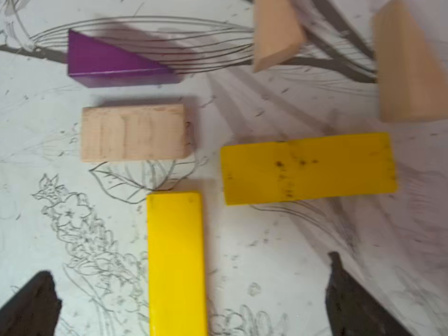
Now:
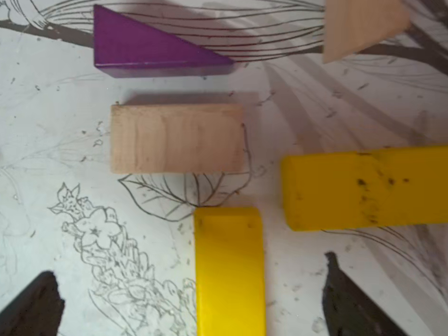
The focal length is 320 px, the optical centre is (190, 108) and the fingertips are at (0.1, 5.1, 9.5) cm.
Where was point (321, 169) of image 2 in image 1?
[248, 154]
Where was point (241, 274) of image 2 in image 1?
[185, 246]
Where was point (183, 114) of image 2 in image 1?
[139, 113]
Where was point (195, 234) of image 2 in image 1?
[148, 213]
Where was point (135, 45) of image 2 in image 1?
[100, 59]
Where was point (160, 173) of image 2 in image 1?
[121, 162]
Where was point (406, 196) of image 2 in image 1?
[315, 174]
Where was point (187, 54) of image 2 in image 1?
[142, 66]
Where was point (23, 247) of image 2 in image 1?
[10, 228]
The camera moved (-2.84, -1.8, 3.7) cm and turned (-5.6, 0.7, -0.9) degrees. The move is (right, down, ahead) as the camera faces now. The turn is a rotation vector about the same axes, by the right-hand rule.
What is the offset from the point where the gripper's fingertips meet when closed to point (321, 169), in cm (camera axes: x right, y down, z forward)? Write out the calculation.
In image 1: (248, 154)
Lens distortion: small
With the camera's turn undone = (248, 154) rotated by (5.6, -0.7, 0.9) degrees = (243, 123)
Disparity in x = 243 - 321 = -78 px
Pixels from centre = 243 - 190 = 53 px
Depth = (focal length × move right - pixels from centre × move ahead) / disparity = (320 × (-2.84) - 53 × 3.7) / (-78) = (-908.8 - 196.1) / (-78) = -1104.9 / (-78) = 14.2 cm
Right of the camera ≈ 5.8 cm
Down from the camera ≈ 2.5 cm
From the fingertips = (right, down, depth) - fingertips = (5.8, 2.5, 14.2) - (0.1, 5.1, 9.5) = (5.7, -2.6, 4.7) cm
If I closed now, would that point be between the fingertips? no
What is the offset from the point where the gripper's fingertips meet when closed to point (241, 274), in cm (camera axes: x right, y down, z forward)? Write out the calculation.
In image 1: (185, 246)
Lens distortion: small
With the camera's turn undone = (185, 246) rotated by (5.6, -0.7, 0.9) degrees = (179, 210)
Disparity in y = 210 - 274 = -64 px
Pixels from centre = 210 - 108 = 102 px
Depth = (focal length × move down - pixels from centre × move ahead) / disparity = (320 × (-1.8) - 102 × 3.7) / (-64) = (-576 - 377.4) / (-64) = -953.4 / (-64) = 14.9 cm
Right of the camera ≈ 2.4 cm
Down from the camera ≈ 7.2 cm
From the fingertips = (right, down, depth) - fingertips = (2.4, 7.2, 14.9) - (0.1, 5.1, 9.5) = (2.3, 2.1, 5.4) cm
If I closed now, would that point be between the fingertips? no
